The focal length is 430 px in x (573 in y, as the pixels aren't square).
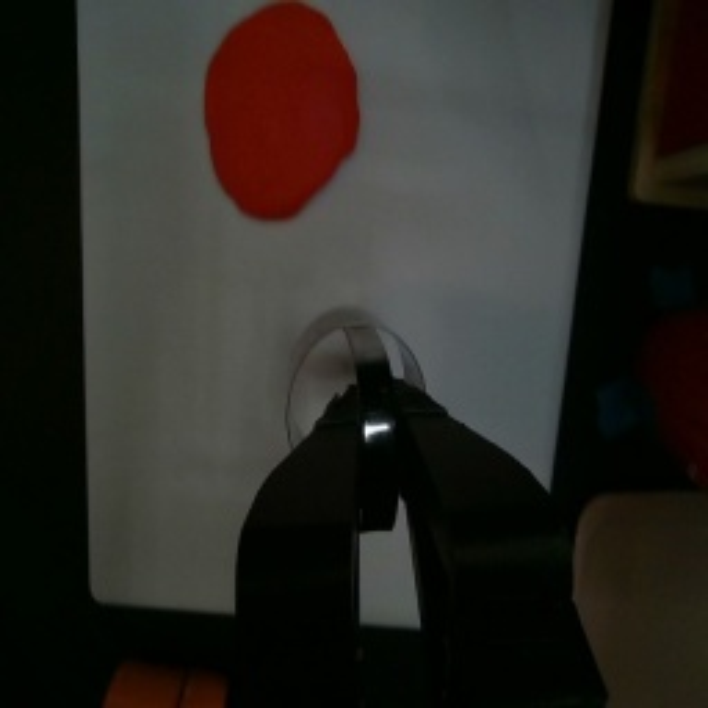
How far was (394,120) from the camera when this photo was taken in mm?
231

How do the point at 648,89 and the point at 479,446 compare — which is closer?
the point at 479,446

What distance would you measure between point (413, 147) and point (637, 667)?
0.898ft

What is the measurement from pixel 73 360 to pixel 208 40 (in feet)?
0.49

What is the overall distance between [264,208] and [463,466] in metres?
0.18

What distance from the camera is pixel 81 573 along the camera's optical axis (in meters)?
0.26

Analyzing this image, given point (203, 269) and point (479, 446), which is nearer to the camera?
point (479, 446)

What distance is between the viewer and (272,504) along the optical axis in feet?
0.26

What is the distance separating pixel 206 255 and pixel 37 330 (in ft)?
0.32

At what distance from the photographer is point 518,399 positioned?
0.25 metres

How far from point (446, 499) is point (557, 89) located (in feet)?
0.73

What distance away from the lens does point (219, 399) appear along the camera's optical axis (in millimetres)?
246

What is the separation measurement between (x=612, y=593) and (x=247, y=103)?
0.990ft

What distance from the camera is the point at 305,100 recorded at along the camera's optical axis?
22.5 centimetres

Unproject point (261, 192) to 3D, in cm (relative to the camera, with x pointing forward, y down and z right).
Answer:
(23.1, -6.5, -4.9)

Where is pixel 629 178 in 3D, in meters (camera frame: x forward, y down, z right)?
(0.240, -0.074, 0.154)

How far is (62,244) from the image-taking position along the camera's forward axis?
23.0cm

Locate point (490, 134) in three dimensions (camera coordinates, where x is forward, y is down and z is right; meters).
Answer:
(0.235, -0.090, 0.075)

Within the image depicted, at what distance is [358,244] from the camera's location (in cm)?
23.9

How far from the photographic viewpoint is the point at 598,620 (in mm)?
264
